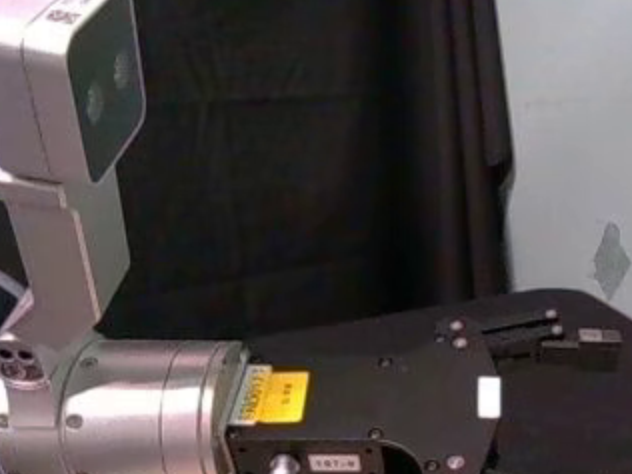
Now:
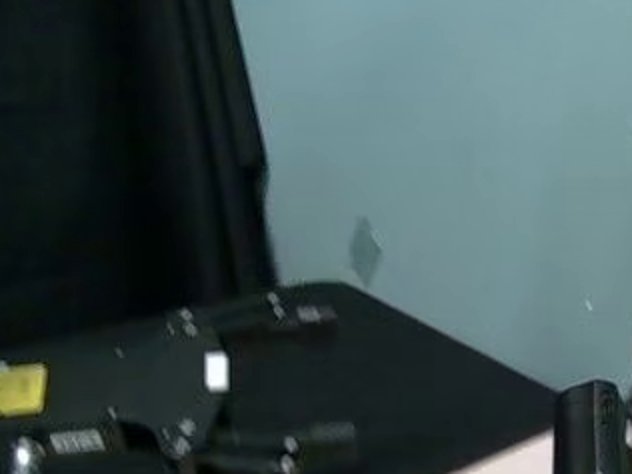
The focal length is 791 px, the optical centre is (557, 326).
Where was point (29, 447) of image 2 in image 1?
[286, 465]
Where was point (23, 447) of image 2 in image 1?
[281, 466]
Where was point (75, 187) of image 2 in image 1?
[334, 180]
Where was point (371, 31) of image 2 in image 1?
out of view
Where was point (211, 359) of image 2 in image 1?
[484, 383]
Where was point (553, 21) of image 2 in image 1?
out of view
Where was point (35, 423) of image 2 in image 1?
[293, 436]
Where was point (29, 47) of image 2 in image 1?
[307, 44]
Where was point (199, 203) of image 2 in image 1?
[445, 202]
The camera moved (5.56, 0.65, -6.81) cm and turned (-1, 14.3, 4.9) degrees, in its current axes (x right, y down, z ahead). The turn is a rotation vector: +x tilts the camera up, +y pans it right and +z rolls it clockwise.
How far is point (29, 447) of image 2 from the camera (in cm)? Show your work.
In image 1: (286, 465)
Lens distortion: too large to triangulate
Depth ~ 31.5 cm
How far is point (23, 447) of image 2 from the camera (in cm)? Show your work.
In image 1: (281, 466)
Lens distortion: too large to triangulate
Depth ~ 31.4 cm
